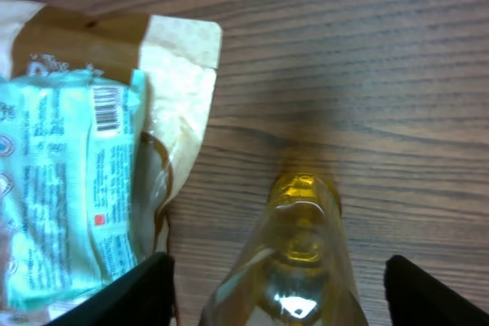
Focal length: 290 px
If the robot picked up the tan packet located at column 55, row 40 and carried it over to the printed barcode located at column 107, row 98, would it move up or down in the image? Down
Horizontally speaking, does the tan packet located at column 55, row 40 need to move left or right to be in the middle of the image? Right
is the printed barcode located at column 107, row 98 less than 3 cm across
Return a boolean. True
